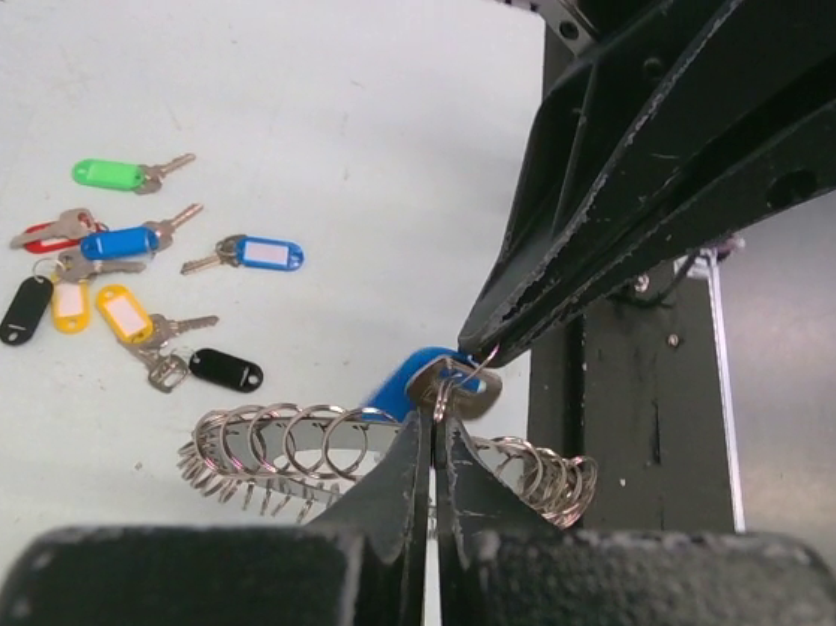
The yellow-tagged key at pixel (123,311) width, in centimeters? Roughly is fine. around 2 cm
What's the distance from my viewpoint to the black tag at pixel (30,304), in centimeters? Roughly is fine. around 37 cm
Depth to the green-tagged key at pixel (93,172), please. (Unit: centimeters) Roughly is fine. around 42 cm
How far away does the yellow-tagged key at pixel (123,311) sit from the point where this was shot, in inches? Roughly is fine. around 15 in
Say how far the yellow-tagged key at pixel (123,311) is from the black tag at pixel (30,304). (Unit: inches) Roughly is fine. around 2 in
